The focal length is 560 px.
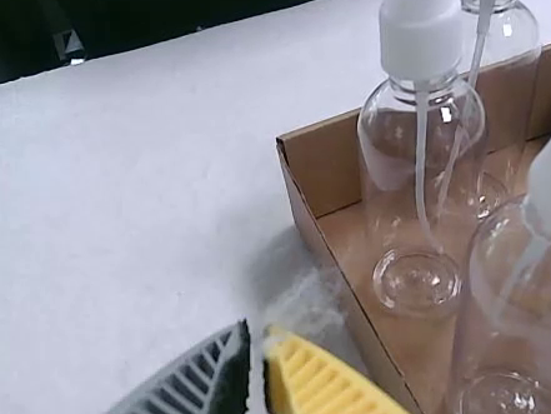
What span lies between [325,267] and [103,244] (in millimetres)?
121

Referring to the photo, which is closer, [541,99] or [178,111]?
[541,99]

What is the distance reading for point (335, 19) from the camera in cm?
38.0

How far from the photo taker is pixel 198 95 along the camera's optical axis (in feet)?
1.148

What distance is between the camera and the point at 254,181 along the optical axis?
0.288 metres

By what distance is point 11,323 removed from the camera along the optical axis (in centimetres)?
25.7

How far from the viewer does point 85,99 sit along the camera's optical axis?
14.66 inches

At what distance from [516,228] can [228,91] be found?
249 millimetres

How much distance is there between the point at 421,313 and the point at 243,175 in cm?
12.0

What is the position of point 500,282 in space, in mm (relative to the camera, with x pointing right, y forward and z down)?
(52, 128, 17)

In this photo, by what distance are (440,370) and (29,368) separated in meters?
0.167

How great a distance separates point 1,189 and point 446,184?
0.253 m

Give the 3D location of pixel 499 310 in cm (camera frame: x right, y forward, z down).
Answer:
(5.3, 13.1, 2.4)

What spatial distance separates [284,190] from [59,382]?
0.431 feet

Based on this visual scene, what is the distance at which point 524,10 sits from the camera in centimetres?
20.3

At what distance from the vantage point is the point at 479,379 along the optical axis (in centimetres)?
17.0

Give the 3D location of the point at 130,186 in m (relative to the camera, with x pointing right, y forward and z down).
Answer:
(-0.077, 0.304, -0.011)

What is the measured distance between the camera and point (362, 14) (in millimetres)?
377

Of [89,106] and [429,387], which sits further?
[89,106]

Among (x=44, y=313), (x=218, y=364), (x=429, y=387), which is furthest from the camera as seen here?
(x=44, y=313)

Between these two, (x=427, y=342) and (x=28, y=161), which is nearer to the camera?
(x=427, y=342)

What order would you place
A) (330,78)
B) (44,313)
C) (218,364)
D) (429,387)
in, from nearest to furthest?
(218,364) < (429,387) < (44,313) < (330,78)

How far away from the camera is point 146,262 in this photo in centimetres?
26.5
